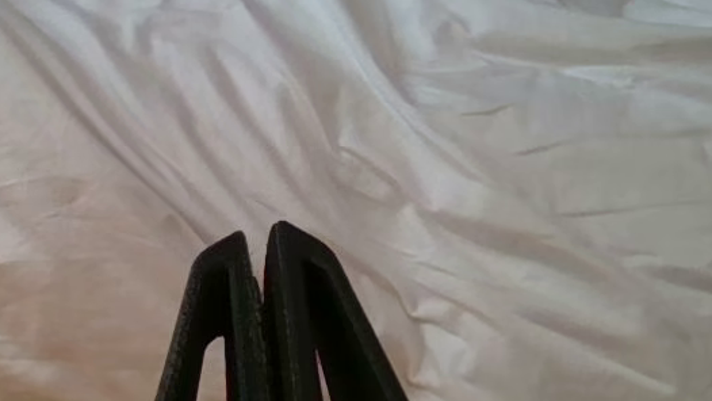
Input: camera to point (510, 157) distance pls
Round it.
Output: Around 0.43 m
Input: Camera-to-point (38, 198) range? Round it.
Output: Around 0.37 m
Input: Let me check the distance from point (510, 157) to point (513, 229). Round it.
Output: Around 0.04 m
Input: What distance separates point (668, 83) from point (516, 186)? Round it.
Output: Around 0.10 m
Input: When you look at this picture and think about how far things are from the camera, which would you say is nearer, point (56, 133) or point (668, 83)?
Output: Point (56, 133)
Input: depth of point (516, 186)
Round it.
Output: Around 0.42 m
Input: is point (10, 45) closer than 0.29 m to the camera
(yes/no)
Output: No
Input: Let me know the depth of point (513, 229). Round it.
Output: Around 0.41 m
